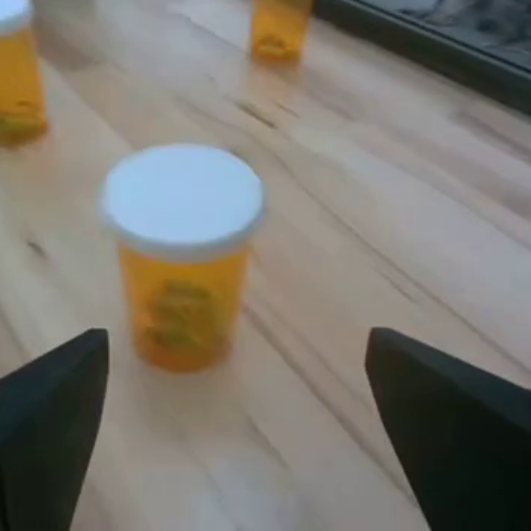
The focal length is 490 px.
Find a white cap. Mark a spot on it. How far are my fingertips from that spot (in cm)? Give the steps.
Where the fingertips would meet: at (241, 346), depth ≈ 10.9 cm
White cap: at (182, 200), depth ≈ 13.7 cm
Ahead = object depth − fingertip depth = 13.7 − 10.9 = 2.8 cm
Right of the fingertips ≈ -1.4 cm
Down from the fingertips ≈ -3.6 cm
Distance = √(ahead² + right² + down²) = √(2.8² + (-1.4)² + (-3.6)²) = 4.8 cm
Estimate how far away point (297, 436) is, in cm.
15.6
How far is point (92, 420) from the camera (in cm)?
9.4
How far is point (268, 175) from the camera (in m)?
0.251
